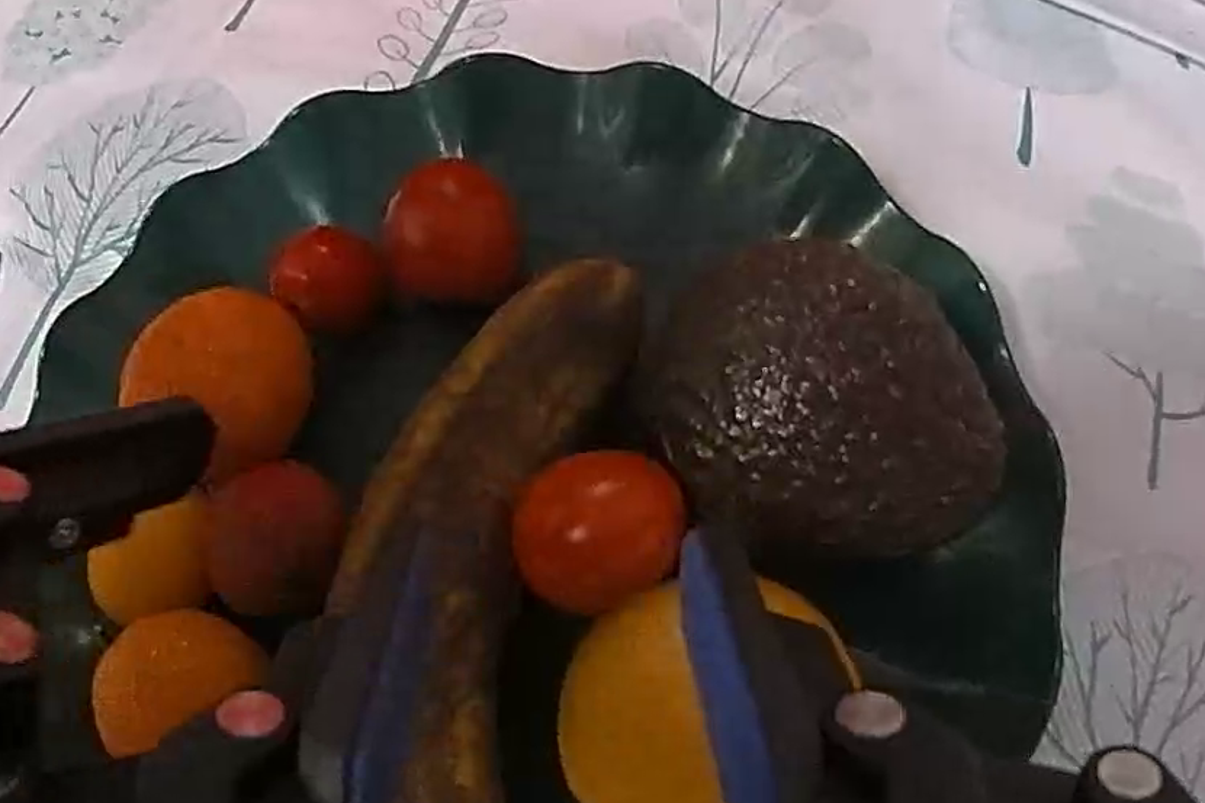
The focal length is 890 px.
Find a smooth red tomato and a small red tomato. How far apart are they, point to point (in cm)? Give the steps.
Smooth red tomato: at (595, 523), depth ≈ 14.5 cm
Small red tomato: at (330, 275), depth ≈ 20.4 cm
Difference across the image ≈ 7.4 cm
Depth difference = 20.4 − 14.5 = 5.9 cm
Distance = √(difference across the image² + depth difference²) = √(7.4² + 5.9²) = 9.5 cm
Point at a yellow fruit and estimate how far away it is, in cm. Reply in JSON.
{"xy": [636, 752], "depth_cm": 12.9}
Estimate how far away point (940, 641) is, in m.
0.153
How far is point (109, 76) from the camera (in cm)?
29.3
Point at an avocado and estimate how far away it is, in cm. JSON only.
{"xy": [813, 405], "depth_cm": 14.3}
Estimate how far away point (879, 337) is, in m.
0.144
